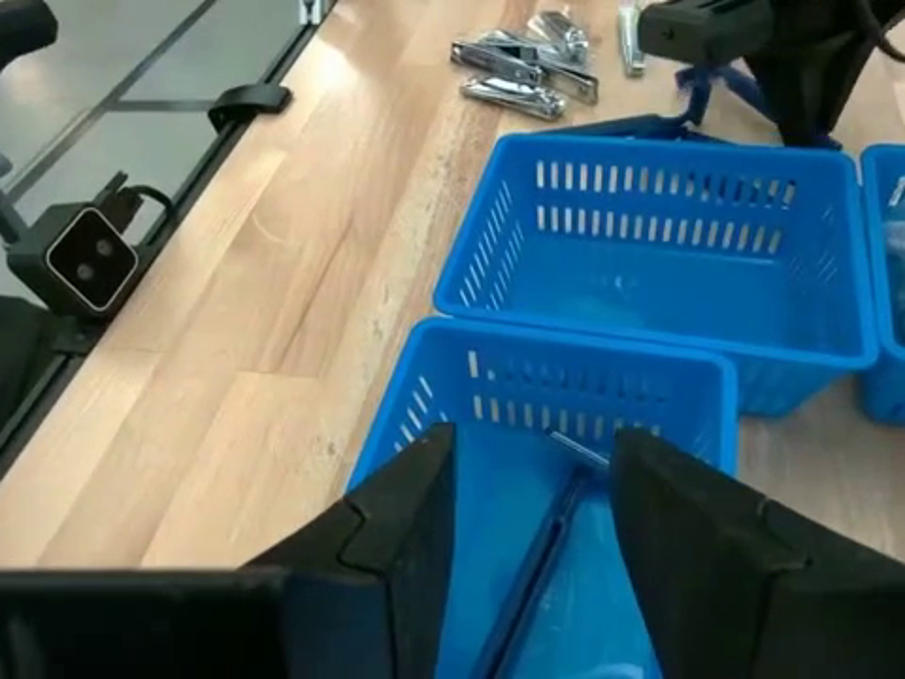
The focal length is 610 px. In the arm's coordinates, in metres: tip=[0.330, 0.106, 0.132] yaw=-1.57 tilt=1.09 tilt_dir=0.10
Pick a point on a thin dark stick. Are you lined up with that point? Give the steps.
Thin dark stick: pixel (525, 568)
Going straight down, the gripper lands at: (566, 635)
Error right in the picture: about -0.012 m
Error up in the picture: about 0.023 m
Picture right, in the arm's axes = (cos(yaw), sin(yaw)) = (cos(-1.57), sin(-1.57)) = (0.001, -1.000)
Picture up, in the arm's axes = (-sin(yaw), cos(yaw)) = (1.000, 0.001)
Move = error right * picture right + error up * picture up = -0.012 * (0.001, -1.000) + 0.023 * (1.000, 0.001) = (0.023, 0.012) m
Goal = tip + move = (0.330, 0.106) + (0.023, 0.012) = (0.353, 0.118) m
Length of the move = sqrt(0.023^2 + 0.012^2) = 0.026 m
Lined up (within 0.02 m)? 0.026 >= 0.02, so no
